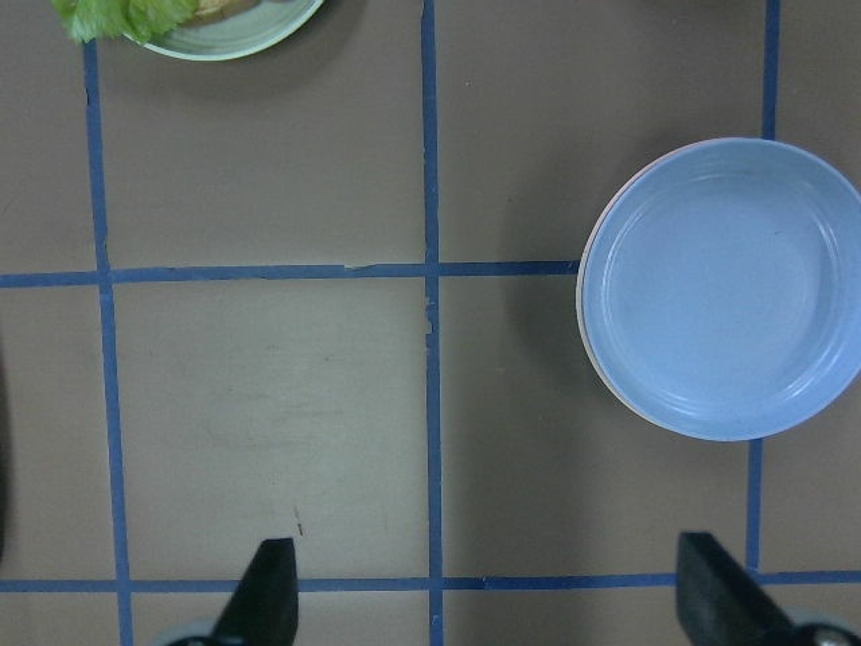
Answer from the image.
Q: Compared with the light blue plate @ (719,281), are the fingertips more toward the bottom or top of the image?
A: bottom
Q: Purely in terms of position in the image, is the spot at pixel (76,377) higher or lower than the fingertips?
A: higher
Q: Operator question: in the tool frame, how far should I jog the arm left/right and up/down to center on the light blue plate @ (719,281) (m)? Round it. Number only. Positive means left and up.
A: [-0.19, 0.06]
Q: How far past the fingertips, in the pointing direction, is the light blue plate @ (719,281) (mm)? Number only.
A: 294
